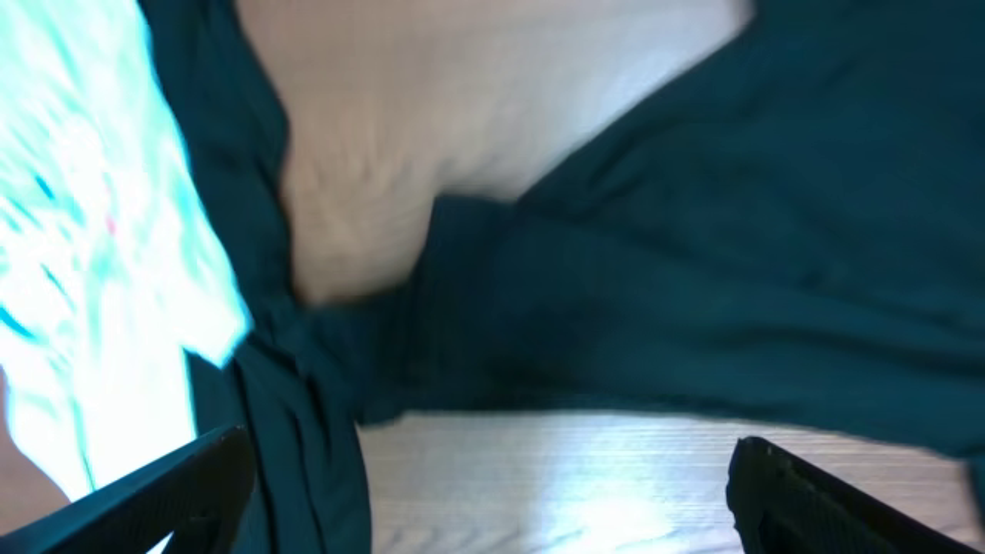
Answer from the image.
Input: For the next grasp on the black cloth at <730, 271>, shift left or shift right? Reply in plain English.
Output: That's right.
Input: If the hand keeps moving straight where it points, how far until the fingertips are level with the black cloth at <730, 271>? Roughly is fine. Reply in plain English.
Output: 24 cm along the approach axis.
